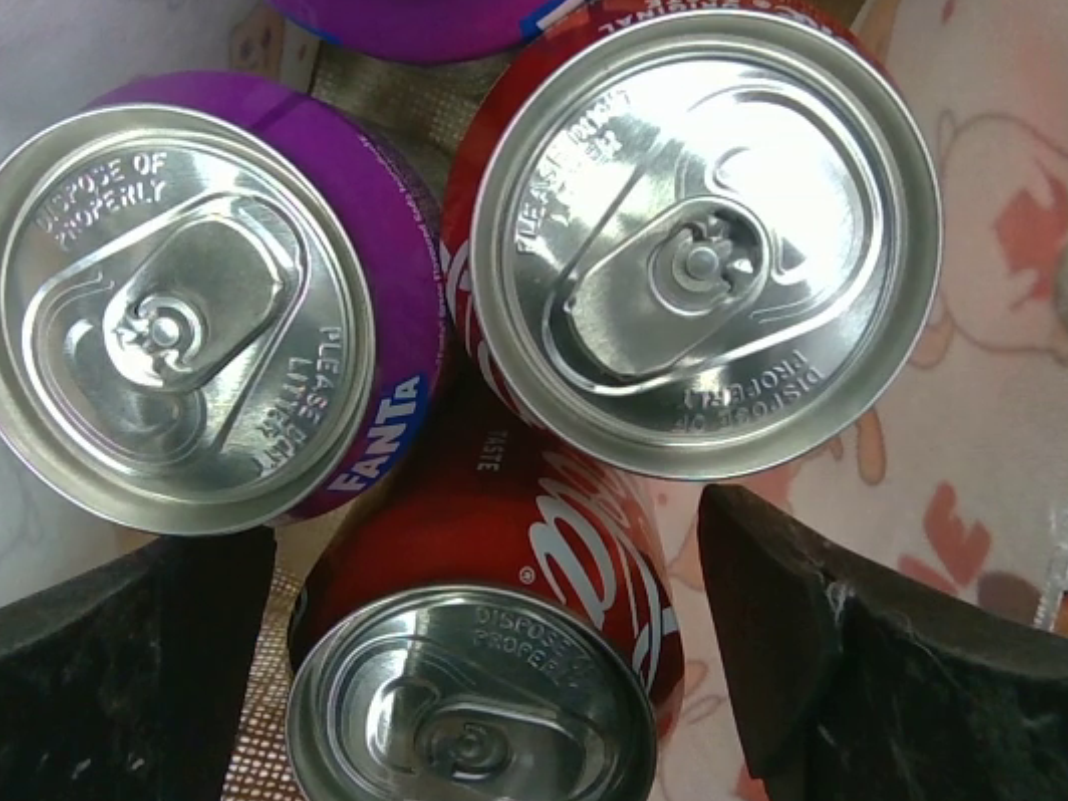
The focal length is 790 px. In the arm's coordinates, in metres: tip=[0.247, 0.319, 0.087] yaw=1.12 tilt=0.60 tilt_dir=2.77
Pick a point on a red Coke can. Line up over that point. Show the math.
Red Coke can: at (486, 653)
Spot straight below the gripper: (487, 498)
Error right in the image ≈ 0.003 m
Error up in the image ≈ -0.004 m
Image right, in the arm's axes = (cos(yaw), sin(yaw)) = (cos(1.12), sin(1.12)) = (0.436, 0.900)
Image up, in the arm's axes = (-sin(yaw), cos(yaw)) = (-0.900, 0.436)
Move = error right * image right + error up * image up = 0.003 * (0.436, 0.900) + (-0.004) * (-0.900, 0.436) = (0.005, 0.001) m
Target = tip + move = (0.247, 0.319) + (0.005, 0.001) = (0.252, 0.320) m
Length of the move = sqrt(0.005^2 + 0.001^2) = 0.005 m
Lined up before the move (within 0.02 m)? 0.005 < 0.02, so yes
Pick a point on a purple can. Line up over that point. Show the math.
Purple can: at (201, 292)
Spot straight below the gripper: (487, 498)
Error right in the image ≈ -0.031 m
Error up in the image ≈ 0.045 m
Image right, in the arm's axes = (cos(yaw), sin(yaw)) = (cos(1.12), sin(1.12)) = (0.436, 0.900)
Image up, in the arm's axes = (-sin(yaw), cos(yaw)) = (-0.900, 0.436)
Move = error right * image right + error up * image up = -0.031 * (0.436, 0.900) + 0.045 * (-0.900, 0.436) = (-0.054, -0.008) m
Target = tip + move = (0.247, 0.319) + (-0.054, -0.008) = (0.193, 0.311) m
Length of the move = sqrt((-0.054)^2 + (-0.008)^2) = 0.055 m
Lined up before the move (within 0.02 m)? 0.055 >= 0.02, so no
